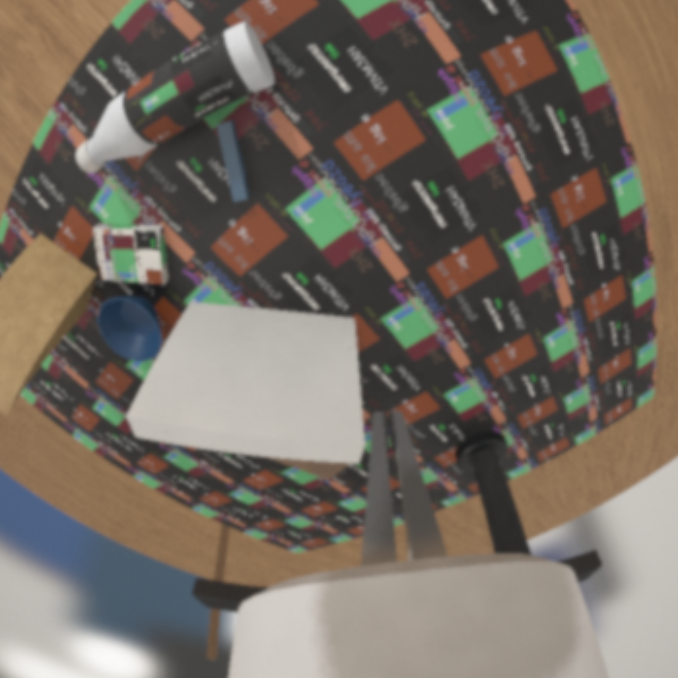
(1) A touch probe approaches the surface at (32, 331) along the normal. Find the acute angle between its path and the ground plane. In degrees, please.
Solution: ~20 deg.
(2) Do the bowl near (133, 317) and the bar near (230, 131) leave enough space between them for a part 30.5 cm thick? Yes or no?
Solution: No.
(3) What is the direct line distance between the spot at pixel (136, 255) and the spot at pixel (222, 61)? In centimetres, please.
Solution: ~20.5 cm.
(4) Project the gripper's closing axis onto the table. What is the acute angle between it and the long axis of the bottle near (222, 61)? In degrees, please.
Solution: ~17 deg.
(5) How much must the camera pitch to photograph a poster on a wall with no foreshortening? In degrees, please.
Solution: ~53 deg.
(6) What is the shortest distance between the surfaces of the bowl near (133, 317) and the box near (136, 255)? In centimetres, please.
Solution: ~1.6 cm.
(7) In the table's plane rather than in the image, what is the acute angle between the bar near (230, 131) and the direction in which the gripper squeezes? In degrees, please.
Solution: ~85 deg.
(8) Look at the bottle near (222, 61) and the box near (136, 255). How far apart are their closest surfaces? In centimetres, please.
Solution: ~6.3 cm.
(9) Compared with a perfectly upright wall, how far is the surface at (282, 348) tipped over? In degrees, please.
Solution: ~0 deg.
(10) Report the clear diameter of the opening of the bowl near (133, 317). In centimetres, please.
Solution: ~8.0 cm.
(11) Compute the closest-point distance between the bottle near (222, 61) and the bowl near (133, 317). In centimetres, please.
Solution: ~12.7 cm.
